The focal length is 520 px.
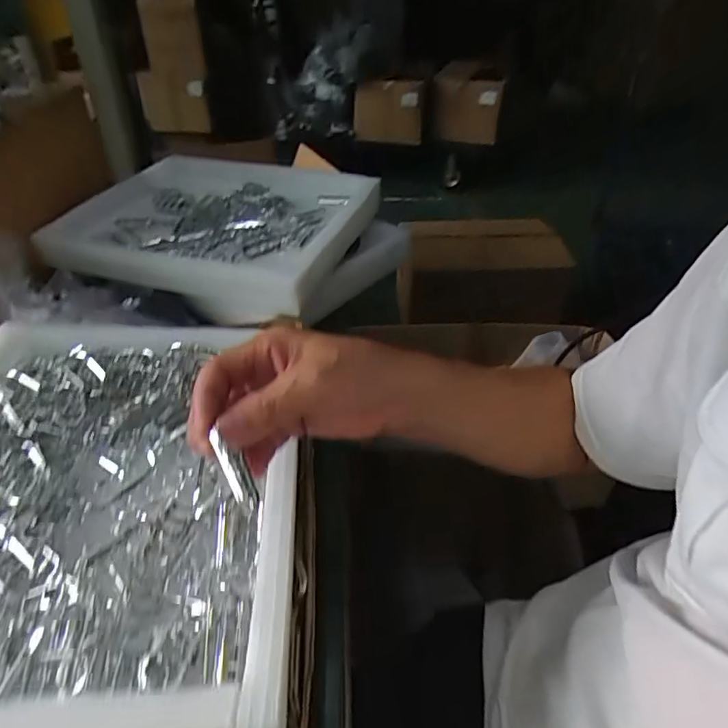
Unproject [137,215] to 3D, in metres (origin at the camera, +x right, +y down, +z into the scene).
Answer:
(-0.295, -0.193, 0.682)

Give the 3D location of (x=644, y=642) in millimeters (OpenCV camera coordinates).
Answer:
(159, 159, 297)

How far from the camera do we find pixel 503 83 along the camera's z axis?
81.95 inches

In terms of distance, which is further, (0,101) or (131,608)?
(0,101)

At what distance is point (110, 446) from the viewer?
40.0 cm

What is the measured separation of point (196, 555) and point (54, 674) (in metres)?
0.10

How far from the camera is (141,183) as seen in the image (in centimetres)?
73.5

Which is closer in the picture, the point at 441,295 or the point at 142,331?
the point at 142,331

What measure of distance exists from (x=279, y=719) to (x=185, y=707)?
46 mm

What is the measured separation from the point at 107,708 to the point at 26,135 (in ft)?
2.31

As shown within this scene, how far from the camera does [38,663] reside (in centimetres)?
26.7

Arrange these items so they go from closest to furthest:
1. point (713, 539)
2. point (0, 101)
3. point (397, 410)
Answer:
point (713, 539)
point (397, 410)
point (0, 101)

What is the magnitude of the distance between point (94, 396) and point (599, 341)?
1056 mm

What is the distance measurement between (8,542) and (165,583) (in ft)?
0.34

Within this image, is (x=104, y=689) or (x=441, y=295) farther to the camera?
(x=441, y=295)

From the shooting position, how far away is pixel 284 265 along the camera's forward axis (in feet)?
1.87

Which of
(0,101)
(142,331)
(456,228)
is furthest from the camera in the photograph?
(456,228)

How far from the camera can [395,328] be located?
1.20m

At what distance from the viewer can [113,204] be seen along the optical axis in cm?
68.4

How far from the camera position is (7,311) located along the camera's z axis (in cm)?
51.2

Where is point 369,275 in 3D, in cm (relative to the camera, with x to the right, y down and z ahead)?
(0.8, -11.7, 68.7)

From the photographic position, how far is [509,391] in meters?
0.43

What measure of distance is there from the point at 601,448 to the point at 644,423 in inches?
2.31
